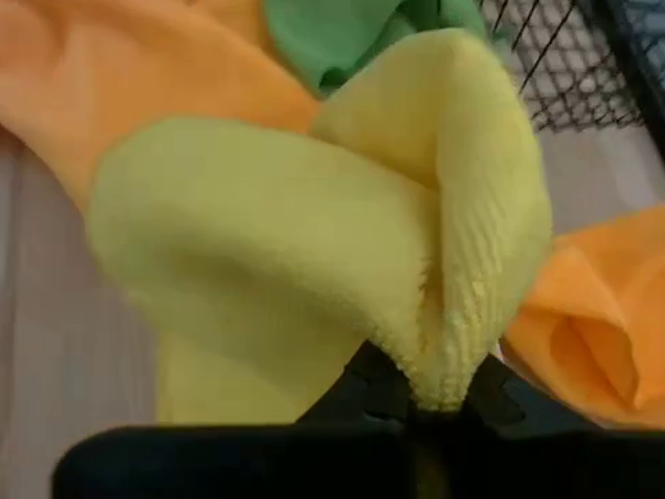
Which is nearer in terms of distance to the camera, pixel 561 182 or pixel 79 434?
pixel 79 434

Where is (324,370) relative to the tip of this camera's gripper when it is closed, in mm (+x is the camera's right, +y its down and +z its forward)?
(-23, 12, 11)

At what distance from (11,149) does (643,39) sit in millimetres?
514

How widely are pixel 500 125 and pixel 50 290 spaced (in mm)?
237

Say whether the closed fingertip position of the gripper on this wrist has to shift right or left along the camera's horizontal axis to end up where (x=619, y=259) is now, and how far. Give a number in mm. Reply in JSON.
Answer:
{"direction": "right", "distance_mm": 178}

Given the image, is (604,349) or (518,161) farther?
(604,349)

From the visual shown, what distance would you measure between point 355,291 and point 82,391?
194 mm

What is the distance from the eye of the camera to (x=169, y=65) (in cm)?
27.8

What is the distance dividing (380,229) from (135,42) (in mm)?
248

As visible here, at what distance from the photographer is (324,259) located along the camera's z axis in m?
0.095

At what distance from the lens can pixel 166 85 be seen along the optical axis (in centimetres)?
27.6

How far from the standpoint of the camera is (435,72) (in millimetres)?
103

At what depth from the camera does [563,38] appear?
15.95 inches

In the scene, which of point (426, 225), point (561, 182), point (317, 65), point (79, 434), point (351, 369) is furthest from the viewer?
point (561, 182)

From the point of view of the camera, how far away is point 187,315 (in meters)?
0.137

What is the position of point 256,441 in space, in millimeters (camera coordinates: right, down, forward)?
(-6, 15, 36)

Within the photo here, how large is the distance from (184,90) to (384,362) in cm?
25.1

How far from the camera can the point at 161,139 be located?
0.123m

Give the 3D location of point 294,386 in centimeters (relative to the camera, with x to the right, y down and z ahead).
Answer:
(-1.0, 3.8, 12.7)

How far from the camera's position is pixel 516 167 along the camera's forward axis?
8.7 centimetres

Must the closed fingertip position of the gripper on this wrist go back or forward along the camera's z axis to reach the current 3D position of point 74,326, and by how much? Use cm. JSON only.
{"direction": "forward", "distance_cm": 12.9}

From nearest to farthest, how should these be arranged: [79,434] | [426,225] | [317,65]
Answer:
[426,225], [79,434], [317,65]

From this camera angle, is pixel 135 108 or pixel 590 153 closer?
pixel 135 108

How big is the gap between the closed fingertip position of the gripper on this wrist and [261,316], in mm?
43

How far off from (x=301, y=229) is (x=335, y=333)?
0.092ft

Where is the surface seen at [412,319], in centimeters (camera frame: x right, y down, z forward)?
(1.5, 1.3, 8.5)

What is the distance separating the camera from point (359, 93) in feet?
0.396
